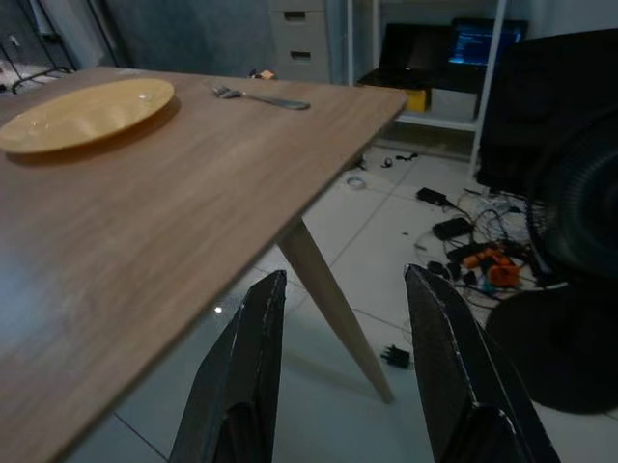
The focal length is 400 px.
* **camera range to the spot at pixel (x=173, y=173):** 35.4 cm
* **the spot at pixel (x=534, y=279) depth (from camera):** 107.3 cm
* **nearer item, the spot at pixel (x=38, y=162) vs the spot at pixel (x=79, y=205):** The spot at pixel (x=79, y=205)
